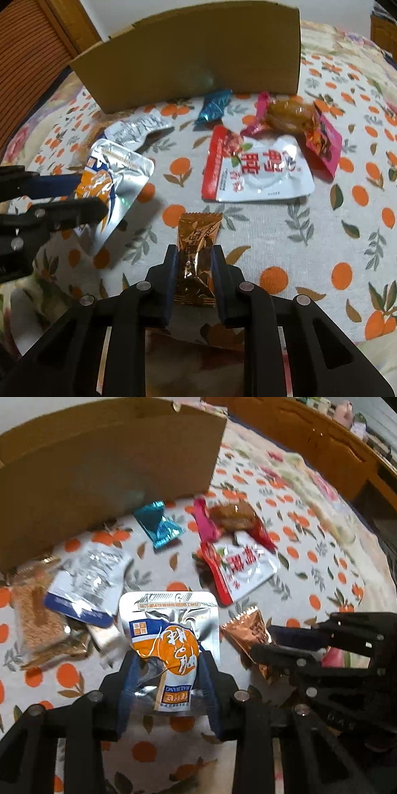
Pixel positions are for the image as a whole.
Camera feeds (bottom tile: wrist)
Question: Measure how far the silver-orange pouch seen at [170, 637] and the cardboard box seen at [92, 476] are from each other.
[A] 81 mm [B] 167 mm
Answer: [B]

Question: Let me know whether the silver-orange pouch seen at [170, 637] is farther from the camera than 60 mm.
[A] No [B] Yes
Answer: [B]

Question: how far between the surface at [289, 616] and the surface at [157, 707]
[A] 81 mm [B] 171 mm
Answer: [B]

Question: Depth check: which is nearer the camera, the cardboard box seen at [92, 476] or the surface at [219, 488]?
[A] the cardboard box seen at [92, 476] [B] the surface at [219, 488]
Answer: [A]

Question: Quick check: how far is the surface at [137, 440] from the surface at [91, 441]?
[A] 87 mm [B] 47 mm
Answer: [B]

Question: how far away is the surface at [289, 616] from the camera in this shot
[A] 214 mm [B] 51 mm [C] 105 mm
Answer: [A]

